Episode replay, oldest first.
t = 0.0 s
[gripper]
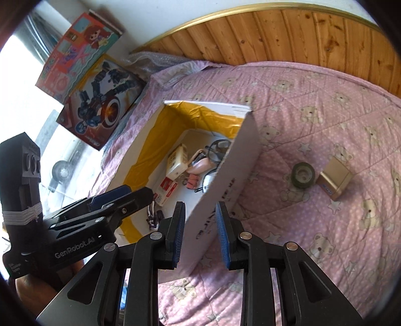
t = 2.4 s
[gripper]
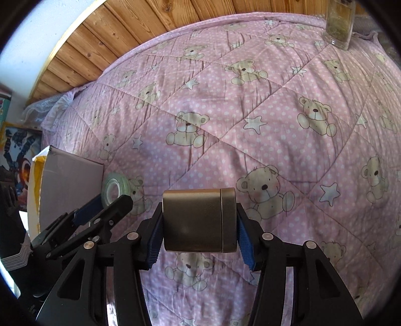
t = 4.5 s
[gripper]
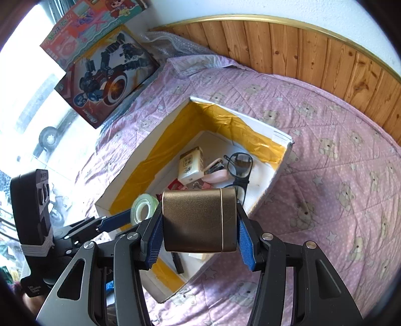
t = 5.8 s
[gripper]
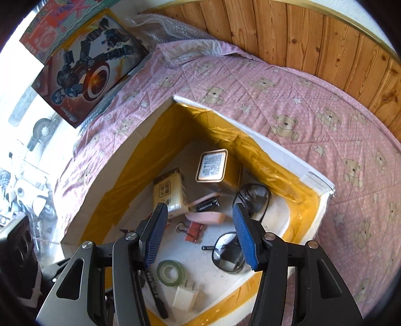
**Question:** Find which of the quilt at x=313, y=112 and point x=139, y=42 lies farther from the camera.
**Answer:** point x=139, y=42

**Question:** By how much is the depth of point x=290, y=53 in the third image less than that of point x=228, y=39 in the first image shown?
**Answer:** 7.6 centimetres

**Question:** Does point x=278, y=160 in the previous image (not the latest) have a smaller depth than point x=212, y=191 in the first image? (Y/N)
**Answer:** N

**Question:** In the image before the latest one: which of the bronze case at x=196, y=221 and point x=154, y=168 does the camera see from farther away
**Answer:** point x=154, y=168

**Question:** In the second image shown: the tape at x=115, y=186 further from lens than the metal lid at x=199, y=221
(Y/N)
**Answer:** Y

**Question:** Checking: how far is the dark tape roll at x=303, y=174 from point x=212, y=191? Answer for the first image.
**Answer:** 18.0 centimetres

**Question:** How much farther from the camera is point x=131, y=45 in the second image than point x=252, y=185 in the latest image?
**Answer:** 8.6 centimetres

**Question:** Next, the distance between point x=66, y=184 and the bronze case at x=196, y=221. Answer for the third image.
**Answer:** 72.9 centimetres

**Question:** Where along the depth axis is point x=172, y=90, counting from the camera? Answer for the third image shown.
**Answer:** 52.0 centimetres

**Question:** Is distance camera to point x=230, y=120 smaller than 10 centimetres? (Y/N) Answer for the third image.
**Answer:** N

